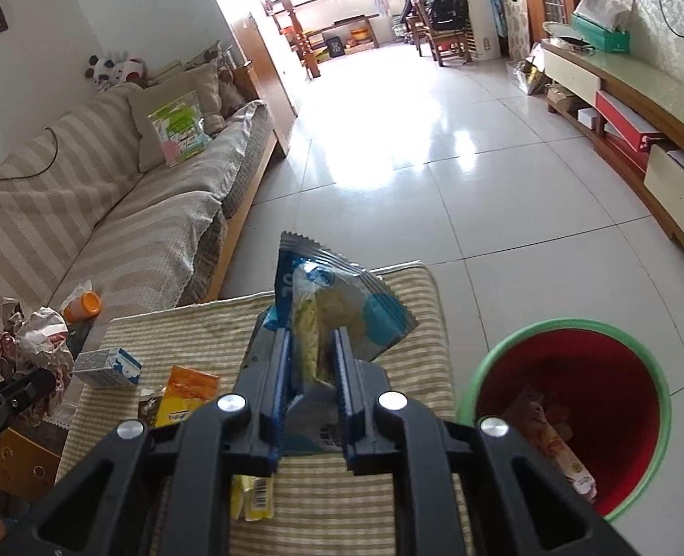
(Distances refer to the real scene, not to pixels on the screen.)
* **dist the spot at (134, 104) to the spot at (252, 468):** 1.77 m.
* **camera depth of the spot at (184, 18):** 1.27 m.
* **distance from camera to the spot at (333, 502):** 0.25 m.
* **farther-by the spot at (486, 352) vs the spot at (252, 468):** 0.69 m.
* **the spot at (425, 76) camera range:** 2.21 m.
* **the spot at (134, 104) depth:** 1.24 m.
